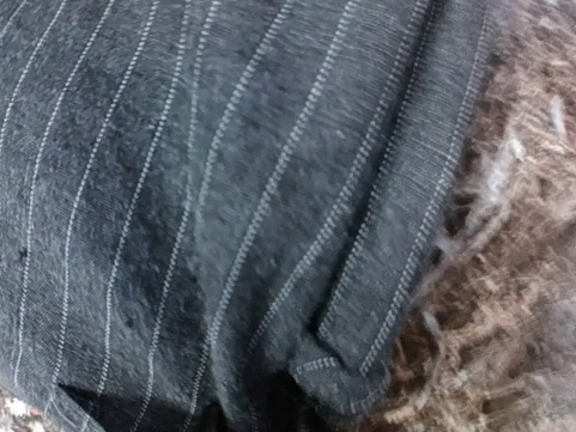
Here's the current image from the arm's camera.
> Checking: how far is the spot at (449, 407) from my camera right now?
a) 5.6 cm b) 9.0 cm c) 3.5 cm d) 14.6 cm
b
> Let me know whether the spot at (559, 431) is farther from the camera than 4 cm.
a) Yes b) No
a
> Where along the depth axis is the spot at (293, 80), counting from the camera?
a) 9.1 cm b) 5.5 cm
a
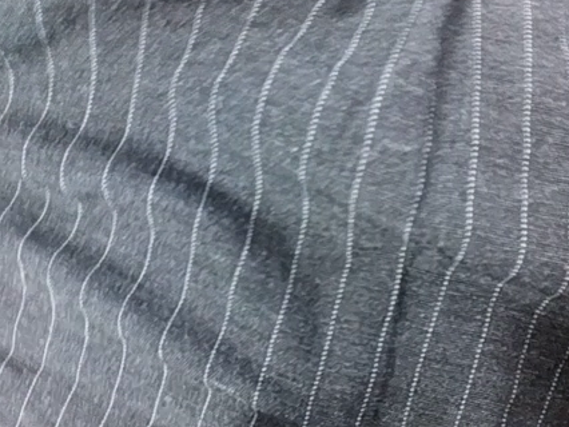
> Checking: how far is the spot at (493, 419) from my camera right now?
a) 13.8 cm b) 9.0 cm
b
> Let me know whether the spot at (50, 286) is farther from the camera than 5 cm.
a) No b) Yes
b
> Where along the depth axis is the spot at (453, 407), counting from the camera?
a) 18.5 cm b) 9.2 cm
b
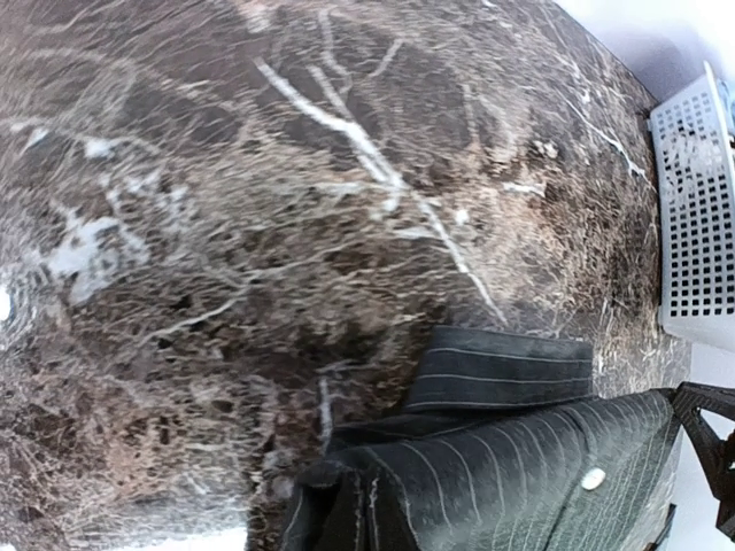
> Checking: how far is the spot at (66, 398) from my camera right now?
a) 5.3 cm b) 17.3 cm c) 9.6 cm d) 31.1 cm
c
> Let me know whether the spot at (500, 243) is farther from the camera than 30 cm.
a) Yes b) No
b
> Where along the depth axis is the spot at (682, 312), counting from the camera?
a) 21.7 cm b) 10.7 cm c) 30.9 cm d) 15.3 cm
c
